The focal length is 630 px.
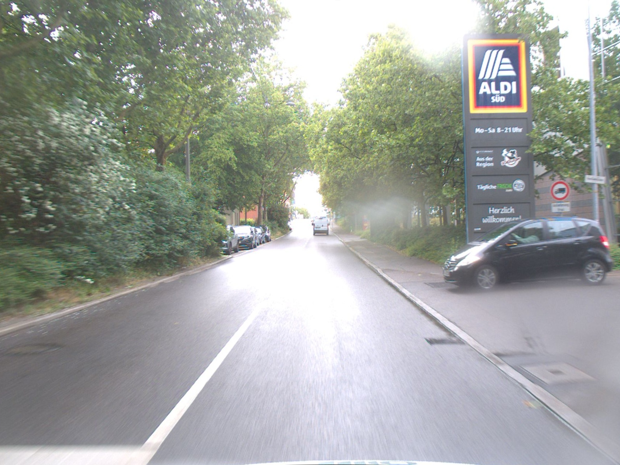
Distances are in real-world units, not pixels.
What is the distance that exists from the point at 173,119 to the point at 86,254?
12.8 metres

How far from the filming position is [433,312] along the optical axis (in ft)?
37.3

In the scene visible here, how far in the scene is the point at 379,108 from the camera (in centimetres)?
2974

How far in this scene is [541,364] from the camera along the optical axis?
6962mm

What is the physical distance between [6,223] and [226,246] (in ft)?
79.5

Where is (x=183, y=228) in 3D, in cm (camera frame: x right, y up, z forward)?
(-412, 12, 2061)

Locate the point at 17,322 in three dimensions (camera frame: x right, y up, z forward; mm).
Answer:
(-4482, -1317, 9782)

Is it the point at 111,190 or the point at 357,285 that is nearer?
the point at 111,190

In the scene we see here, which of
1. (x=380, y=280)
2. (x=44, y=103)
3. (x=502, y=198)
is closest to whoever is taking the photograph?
(x=44, y=103)

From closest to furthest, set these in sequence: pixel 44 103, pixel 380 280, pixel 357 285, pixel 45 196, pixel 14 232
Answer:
pixel 45 196 < pixel 44 103 < pixel 14 232 < pixel 357 285 < pixel 380 280

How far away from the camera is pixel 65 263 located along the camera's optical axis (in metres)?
12.6

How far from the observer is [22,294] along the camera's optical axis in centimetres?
1060

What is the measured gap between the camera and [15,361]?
7.45m

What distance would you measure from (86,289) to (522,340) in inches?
355

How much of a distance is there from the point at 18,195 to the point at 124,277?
5.05 metres

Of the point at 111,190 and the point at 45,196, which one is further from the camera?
the point at 111,190

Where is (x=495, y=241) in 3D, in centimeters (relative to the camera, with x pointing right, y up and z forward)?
(422, -20, 1411)

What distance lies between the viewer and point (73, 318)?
1090 centimetres

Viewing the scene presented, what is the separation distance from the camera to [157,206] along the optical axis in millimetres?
18545

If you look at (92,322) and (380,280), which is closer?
(92,322)

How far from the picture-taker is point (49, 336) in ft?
30.0

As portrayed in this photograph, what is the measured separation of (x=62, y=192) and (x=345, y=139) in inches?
929

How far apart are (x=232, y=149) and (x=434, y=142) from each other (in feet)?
115
